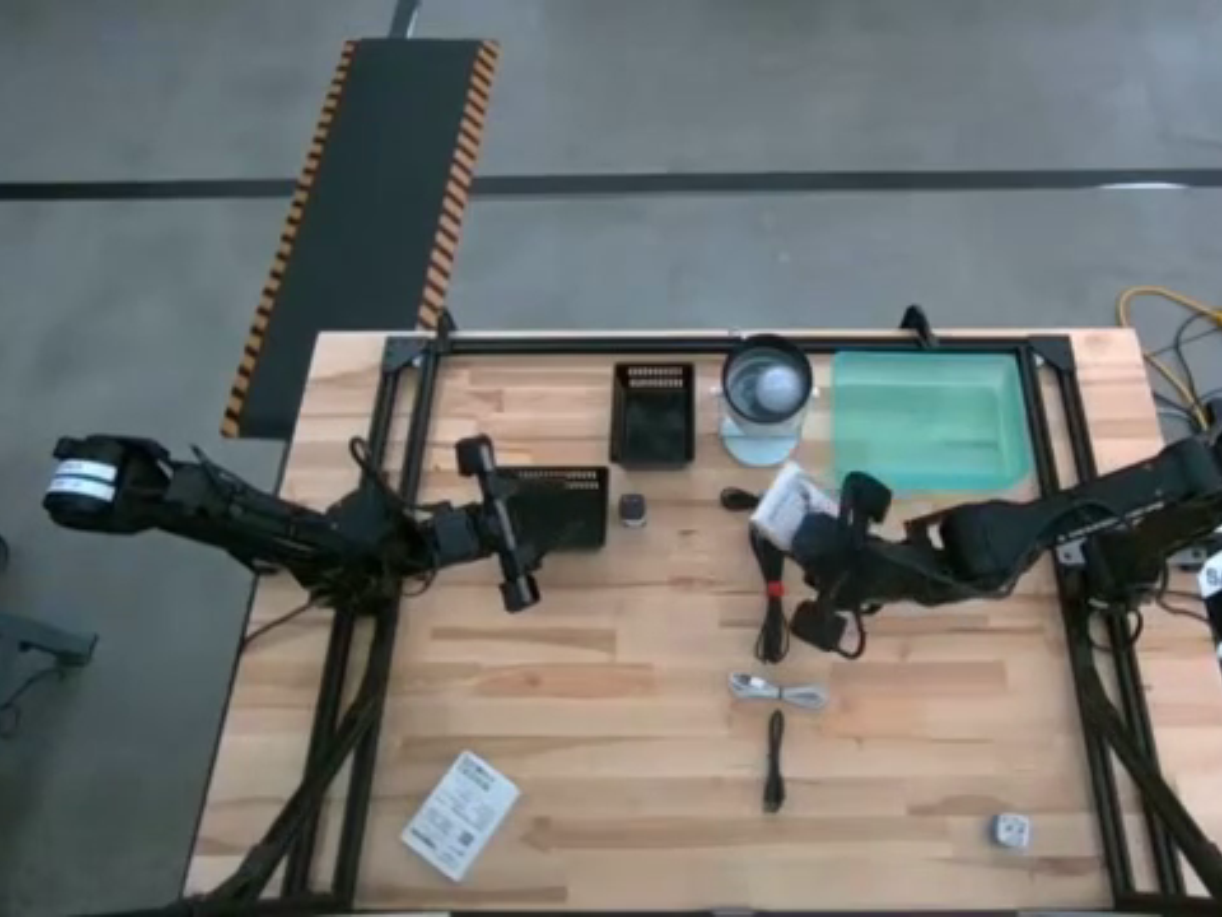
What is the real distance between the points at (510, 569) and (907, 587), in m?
0.39
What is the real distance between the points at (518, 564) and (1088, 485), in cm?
53.8
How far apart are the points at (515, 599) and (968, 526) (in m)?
0.44
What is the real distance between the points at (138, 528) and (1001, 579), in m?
0.78
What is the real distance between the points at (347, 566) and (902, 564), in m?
0.56
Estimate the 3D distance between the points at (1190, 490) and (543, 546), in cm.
58.8
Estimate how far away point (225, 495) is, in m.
0.76
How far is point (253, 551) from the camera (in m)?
0.84
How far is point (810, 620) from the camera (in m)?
0.81
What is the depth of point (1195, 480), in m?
0.65
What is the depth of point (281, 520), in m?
0.80
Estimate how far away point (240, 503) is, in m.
0.77
